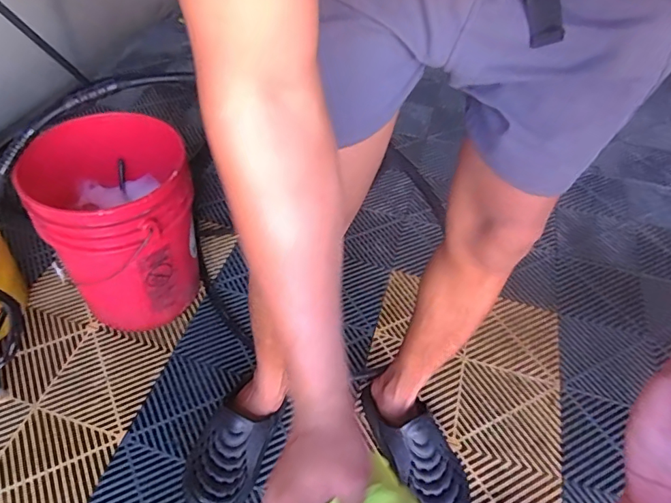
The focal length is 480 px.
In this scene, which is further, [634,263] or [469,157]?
[634,263]

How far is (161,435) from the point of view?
0.875 metres

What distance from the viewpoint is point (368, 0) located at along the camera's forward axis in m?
0.429

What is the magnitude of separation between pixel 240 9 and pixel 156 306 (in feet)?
2.739

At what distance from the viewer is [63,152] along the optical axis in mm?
945

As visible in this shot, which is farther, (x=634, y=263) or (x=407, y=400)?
(x=634, y=263)

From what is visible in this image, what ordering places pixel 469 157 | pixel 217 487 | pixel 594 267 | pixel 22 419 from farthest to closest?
pixel 594 267 → pixel 22 419 → pixel 217 487 → pixel 469 157

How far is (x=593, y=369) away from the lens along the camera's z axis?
1.062m

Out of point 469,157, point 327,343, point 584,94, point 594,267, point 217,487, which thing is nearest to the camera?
point 327,343

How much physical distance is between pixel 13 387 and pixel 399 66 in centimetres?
93.3

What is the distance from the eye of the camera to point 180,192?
2.863 feet

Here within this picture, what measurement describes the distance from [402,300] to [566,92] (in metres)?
0.716

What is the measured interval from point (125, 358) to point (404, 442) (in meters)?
0.593

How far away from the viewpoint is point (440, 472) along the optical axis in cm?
82.3

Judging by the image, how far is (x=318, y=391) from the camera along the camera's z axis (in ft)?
1.234

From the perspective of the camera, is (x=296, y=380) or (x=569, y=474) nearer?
(x=296, y=380)

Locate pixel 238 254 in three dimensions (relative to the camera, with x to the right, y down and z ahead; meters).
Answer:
(-0.247, 0.008, 1.204)

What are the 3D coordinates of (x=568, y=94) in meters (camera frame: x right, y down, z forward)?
(0.216, -0.146, 0.484)

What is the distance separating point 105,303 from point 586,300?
1.077 m

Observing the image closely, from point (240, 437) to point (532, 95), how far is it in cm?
66.0

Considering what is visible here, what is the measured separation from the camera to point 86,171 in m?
0.988

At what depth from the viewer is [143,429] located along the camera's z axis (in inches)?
34.53

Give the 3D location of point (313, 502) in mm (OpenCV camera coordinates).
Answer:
(-16, 186, 349)
